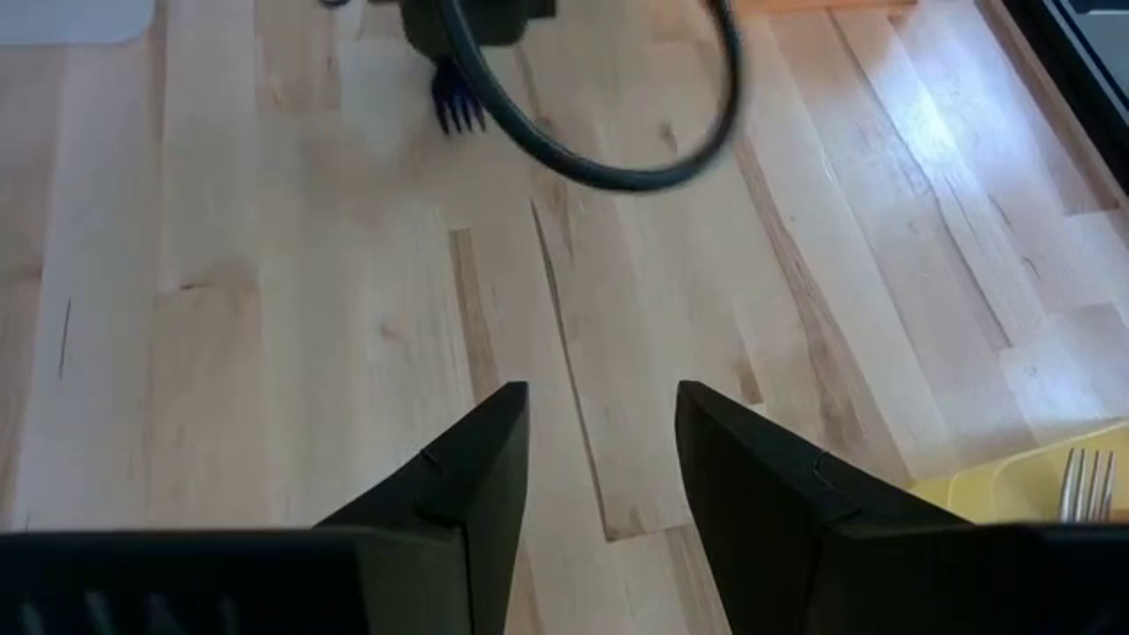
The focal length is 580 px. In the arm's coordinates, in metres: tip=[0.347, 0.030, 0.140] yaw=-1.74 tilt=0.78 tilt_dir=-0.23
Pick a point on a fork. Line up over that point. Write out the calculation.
Fork: at (1084, 500)
Spot straight below the gripper: (567, 501)
Offset right in the image: about 0.242 m
Offset up in the image: about 0.003 m
Image right, in the arm's axes = (cos(yaw), sin(yaw)) = (cos(-1.74), sin(-1.74)) = (-0.168, -0.986)
Image up, in the arm's axes = (-sin(yaw), cos(yaw)) = (0.986, -0.168)
Move = offset right * image right + offset up * image up = 0.242 * (-0.168, -0.986) + 0.003 * (0.986, -0.168) = (-0.038, -0.239) m
New position = tip + move = (0.347, 0.030) + (-0.038, -0.239) = (0.309, -0.209) m
Distance to move = sqrt((-0.038)^2 + (-0.239)^2) = 0.242 m
Lined up already (within 0.02 m)? 0.242 >= 0.02, so no
